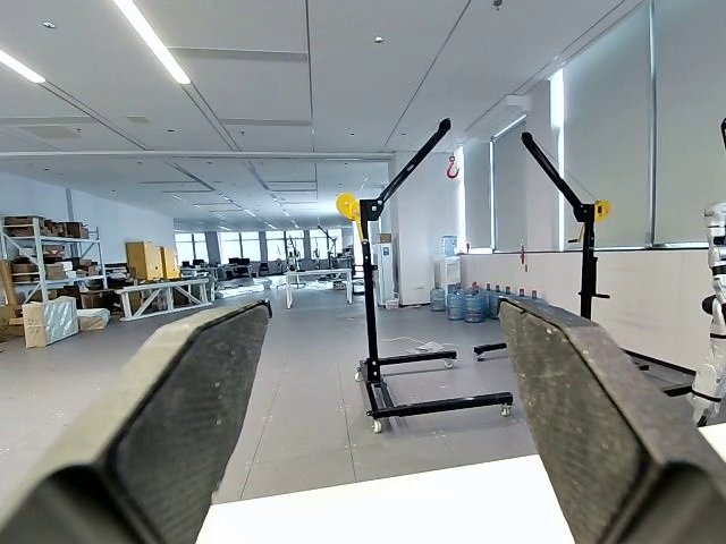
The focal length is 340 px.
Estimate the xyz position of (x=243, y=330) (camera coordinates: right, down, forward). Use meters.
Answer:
(-0.033, 0.010, 0.086)

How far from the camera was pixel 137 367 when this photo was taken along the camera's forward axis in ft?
0.196

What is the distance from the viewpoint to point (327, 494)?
0.405 meters

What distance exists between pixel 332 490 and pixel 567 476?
16.11 inches

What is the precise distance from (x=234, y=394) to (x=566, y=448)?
0.074 metres

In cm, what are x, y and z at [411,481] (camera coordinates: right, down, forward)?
(4.1, 23.6, 42.2)

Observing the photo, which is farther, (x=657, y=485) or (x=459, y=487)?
(x=459, y=487)

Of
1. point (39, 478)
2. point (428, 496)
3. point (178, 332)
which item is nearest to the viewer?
point (39, 478)

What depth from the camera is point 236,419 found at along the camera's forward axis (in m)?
0.083

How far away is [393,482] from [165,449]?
423mm

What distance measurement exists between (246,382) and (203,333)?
0.083 feet

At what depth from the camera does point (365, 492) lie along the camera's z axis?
40.6cm

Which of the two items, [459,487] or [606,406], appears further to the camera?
[459,487]

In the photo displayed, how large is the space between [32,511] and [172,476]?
2.1cm

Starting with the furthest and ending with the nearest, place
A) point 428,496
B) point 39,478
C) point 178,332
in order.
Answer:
point 428,496 > point 178,332 > point 39,478

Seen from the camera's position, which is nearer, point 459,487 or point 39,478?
point 39,478

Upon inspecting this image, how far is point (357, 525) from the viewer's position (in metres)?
0.358

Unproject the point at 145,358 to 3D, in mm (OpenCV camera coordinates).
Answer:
(-41, 13, 62)

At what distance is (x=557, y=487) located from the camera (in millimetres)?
75

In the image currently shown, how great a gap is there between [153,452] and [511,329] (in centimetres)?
8.4

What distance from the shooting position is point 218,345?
0.244 ft

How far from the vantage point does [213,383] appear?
73mm

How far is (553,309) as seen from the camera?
82 millimetres
